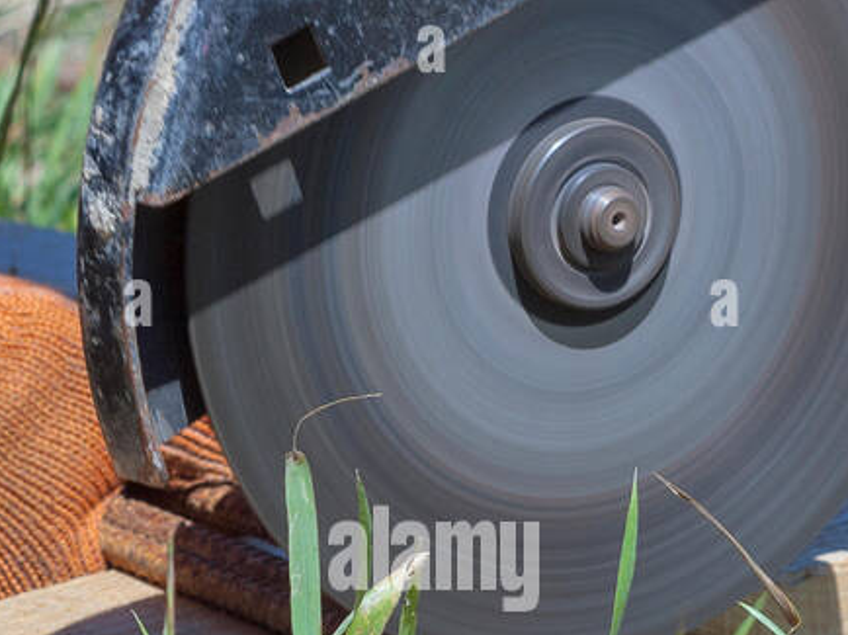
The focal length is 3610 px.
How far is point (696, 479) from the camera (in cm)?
93.8
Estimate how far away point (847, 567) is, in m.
1.016
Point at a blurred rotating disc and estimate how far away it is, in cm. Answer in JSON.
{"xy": [608, 276], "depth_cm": 90.9}
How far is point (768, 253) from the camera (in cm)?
93.1
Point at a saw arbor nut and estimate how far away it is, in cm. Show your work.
Pixel: (589, 206)
Opposite edges: (579, 317), (602, 102)
Apparent size = sqrt((602 - 579)^2 + (317 - 102)^2) = 216 px
Real size ≈ 5.4 cm
Depth = focal length * real size / apparent size = 3610 * 5.4 / 216 = 90.2 cm
